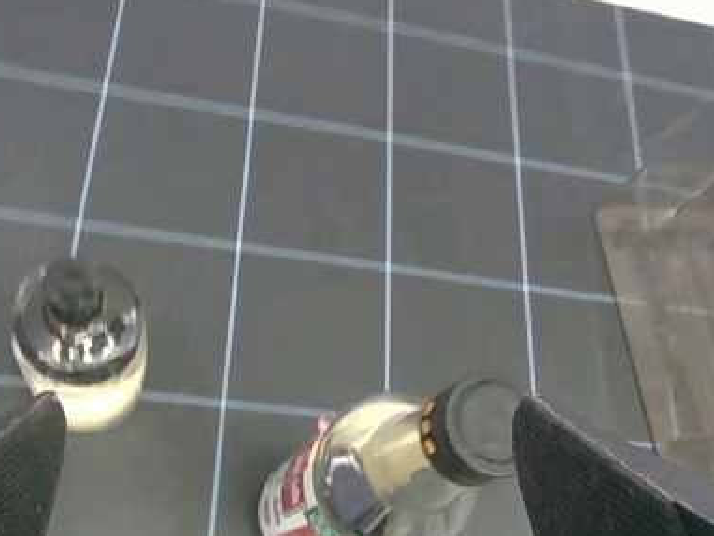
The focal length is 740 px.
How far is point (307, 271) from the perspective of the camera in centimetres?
49.4

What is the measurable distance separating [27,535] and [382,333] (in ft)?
1.234

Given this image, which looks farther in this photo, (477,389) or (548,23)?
(548,23)

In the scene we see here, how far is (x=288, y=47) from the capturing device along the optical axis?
1.876 ft

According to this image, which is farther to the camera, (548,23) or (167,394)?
(548,23)

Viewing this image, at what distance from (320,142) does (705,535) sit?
1.573 feet

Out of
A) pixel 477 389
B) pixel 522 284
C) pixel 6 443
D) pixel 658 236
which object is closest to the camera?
pixel 6 443

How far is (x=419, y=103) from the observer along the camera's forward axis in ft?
1.916

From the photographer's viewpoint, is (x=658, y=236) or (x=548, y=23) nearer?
(x=658, y=236)

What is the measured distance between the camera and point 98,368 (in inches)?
12.80

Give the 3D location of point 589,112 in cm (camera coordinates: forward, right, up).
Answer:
(63.0, 19.1, 12.7)

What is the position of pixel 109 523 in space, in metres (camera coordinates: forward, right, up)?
(0.391, -0.138, -0.143)

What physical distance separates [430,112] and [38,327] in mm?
364

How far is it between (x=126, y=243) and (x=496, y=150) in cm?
29.1

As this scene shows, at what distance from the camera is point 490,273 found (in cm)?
53.5

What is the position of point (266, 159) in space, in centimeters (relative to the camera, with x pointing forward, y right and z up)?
(52.3, -6.5, 7.6)

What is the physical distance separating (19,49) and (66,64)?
1.31 inches

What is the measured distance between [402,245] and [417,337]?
0.068 meters

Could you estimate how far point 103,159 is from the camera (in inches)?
19.19

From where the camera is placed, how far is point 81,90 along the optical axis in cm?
50.5

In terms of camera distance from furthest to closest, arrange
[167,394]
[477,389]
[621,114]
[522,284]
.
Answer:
1. [621,114]
2. [522,284]
3. [167,394]
4. [477,389]

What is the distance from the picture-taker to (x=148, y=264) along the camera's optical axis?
0.465 m

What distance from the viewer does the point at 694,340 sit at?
559 mm
